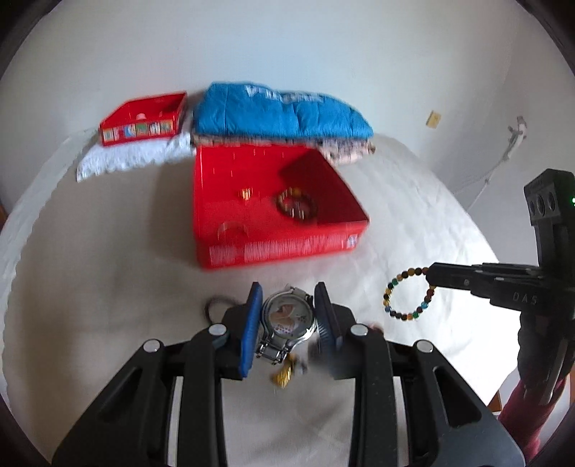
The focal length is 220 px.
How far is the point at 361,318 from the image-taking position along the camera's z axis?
28.5 cm

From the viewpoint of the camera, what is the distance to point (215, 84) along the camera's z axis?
499 mm

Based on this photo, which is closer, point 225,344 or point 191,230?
point 225,344

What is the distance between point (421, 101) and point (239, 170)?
37.44 inches

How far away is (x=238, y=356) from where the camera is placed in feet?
0.224

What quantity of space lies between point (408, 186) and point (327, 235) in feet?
1.450

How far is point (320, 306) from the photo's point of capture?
0.105m

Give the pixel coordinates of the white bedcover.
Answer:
[89,286]

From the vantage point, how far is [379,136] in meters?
0.846

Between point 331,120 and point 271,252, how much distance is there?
16.07 inches

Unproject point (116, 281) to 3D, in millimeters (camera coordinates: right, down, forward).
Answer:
(-242, 63, 237)

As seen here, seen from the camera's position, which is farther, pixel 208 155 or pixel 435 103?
pixel 435 103

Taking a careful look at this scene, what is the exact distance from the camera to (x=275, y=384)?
0.686 ft

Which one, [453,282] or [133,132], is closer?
[453,282]

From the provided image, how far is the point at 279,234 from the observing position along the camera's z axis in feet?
0.882

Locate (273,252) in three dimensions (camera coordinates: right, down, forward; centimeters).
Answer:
(-2.0, 2.1, 29.3)

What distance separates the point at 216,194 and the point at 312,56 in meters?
0.617

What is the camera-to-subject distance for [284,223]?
37.4 centimetres
